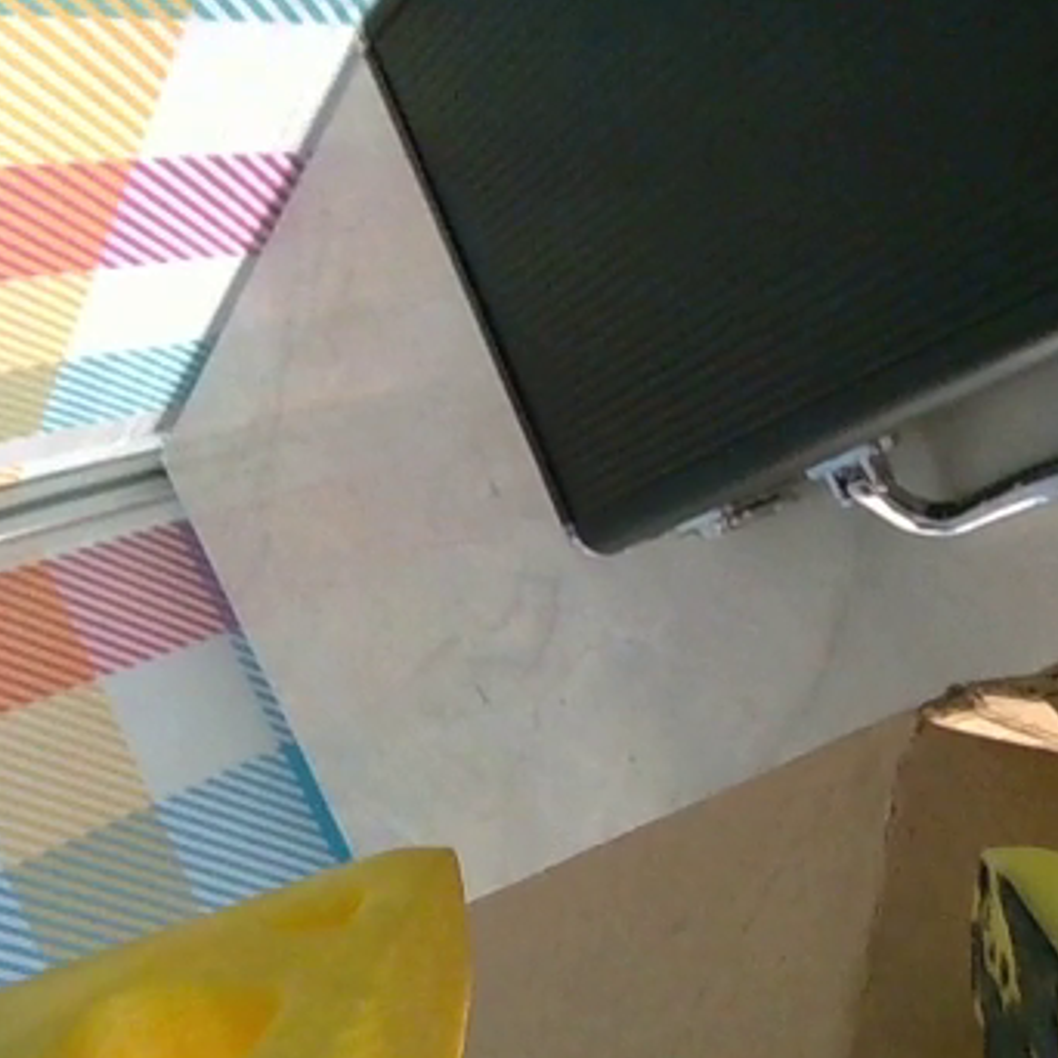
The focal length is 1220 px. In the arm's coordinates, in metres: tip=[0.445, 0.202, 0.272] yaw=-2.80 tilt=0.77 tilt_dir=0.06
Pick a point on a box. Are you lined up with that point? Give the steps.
Box: pixel (728, 988)
Where the gripper would land, going straight down: (905, 783)
Gap right in the picture ~ -0.009 m
Gap up in the picture ~ -0.020 m
Picture right, in the arm's axes = (cos(yaw), sin(yaw)) = (cos(-2.80), sin(-2.80)) = (-0.942, -0.335)
Picture up, in the arm's axes = (-sin(yaw), cos(yaw)) = (0.335, -0.942)
Move = gap right * picture right + gap up * picture up = -0.009 * (-0.942, -0.335) + (-0.020) * (0.335, -0.942) = (0.002, 0.022) m
New position = tip + move = (0.445, 0.202) + (0.002, 0.022) = (0.447, 0.224) m
Length of the move = sqrt(0.002**2 + 0.022**2) = 0.022 m
Lined up (within 0.02 m)? 0.022 >= 0.02, so no
